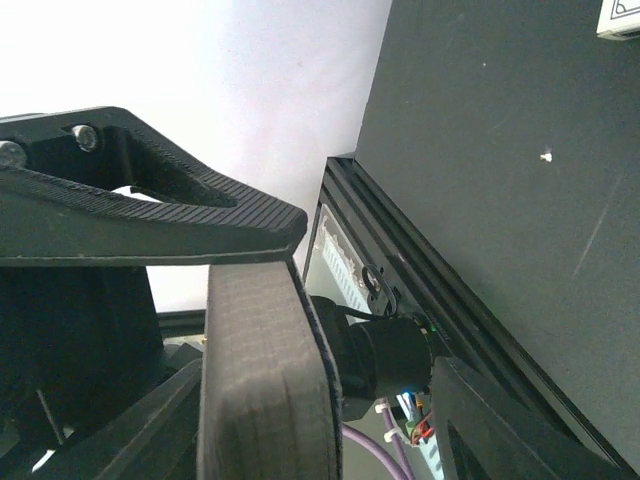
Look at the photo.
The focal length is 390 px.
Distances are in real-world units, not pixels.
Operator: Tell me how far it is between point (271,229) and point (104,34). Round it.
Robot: 45 centimeters
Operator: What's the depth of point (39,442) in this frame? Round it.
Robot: 11 centimeters
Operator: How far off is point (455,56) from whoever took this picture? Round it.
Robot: 31 centimeters
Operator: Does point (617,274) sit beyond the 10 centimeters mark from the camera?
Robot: Yes
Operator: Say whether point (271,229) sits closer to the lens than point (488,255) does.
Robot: Yes
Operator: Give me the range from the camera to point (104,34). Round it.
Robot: 41 centimeters
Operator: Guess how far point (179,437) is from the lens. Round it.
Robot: 7 centimeters
